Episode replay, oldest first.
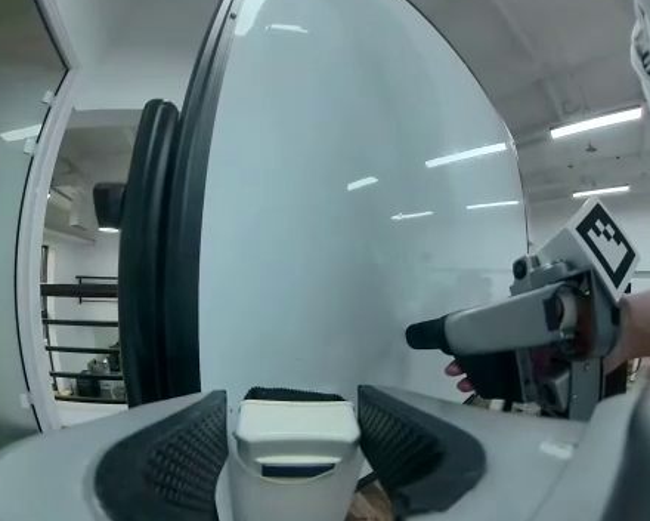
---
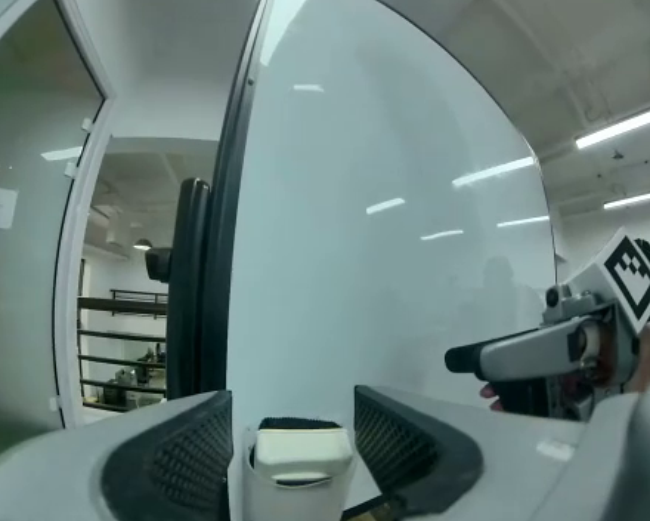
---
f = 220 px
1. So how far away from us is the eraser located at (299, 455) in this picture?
approximately 90 mm
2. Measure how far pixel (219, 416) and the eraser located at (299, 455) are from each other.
approximately 55 mm
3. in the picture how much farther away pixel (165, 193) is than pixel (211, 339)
approximately 3027 mm
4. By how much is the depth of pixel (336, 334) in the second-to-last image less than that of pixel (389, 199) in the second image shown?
56 mm
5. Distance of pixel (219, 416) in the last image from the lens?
approximately 66 mm
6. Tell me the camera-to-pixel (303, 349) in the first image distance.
approximately 156 mm
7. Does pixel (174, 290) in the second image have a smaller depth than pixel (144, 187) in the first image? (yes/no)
no
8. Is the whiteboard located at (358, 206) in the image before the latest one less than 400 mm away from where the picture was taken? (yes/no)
yes
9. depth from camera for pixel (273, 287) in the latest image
approximately 159 mm
